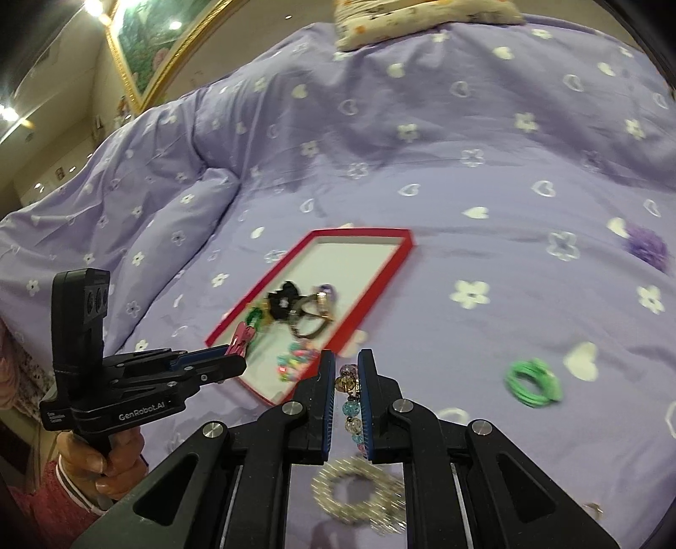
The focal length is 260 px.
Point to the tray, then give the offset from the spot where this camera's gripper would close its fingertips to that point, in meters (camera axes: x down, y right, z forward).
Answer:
(380, 291), offset (-0.035, 0.044, 0.186)

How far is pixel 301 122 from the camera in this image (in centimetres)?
52.6

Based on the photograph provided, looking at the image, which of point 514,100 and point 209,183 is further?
point 209,183

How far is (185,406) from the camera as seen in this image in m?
0.133

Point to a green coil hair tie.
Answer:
(535, 382)

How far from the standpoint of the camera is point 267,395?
0.269m

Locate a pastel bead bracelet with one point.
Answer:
(352, 406)

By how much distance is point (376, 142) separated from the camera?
48.0 centimetres

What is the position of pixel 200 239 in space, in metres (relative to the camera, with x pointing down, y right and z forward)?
(-0.155, -0.438, 0.703)

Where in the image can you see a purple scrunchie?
[647,246]

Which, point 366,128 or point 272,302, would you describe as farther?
point 366,128

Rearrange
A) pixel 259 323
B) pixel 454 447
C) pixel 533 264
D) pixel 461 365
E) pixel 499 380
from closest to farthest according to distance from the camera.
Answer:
pixel 454 447 → pixel 499 380 → pixel 461 365 → pixel 533 264 → pixel 259 323

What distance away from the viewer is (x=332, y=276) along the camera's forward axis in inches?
15.44

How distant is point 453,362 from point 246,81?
82.2cm

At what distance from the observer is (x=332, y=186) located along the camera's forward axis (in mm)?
542

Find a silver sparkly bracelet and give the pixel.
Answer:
(359,490)

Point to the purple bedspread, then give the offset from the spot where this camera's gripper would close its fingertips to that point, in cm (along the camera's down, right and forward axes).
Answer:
(465,147), offset (-30.9, 23.2, 27.5)

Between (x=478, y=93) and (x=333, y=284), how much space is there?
46.3cm

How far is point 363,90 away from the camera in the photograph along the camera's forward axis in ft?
1.431

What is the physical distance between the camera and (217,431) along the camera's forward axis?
60 mm

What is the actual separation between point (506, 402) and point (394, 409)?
0.162 meters

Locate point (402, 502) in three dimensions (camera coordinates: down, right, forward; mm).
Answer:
(150, 42, 135)

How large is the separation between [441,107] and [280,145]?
40.6cm
